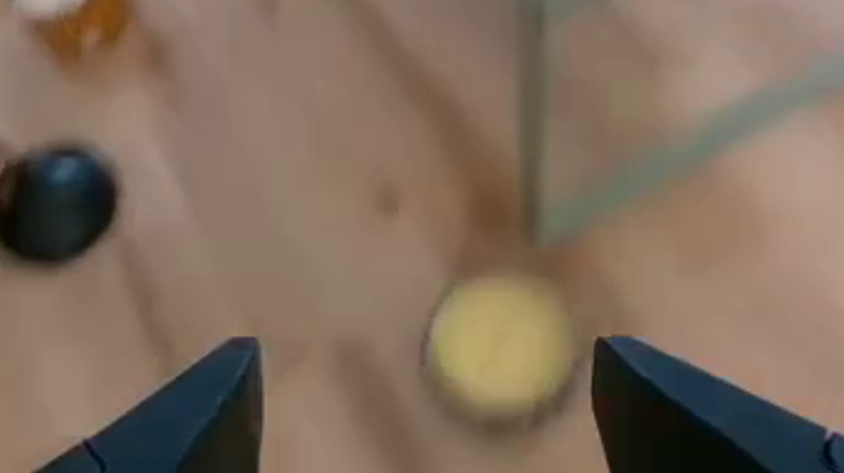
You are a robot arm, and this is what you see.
Relative to the hand, does the black candle stick holder at column 53, row 196 fall on the left or right?
left
Quick check: fingertips to the black candle stick holder at column 53, row 196, along the approach axis, how far?
around 275mm
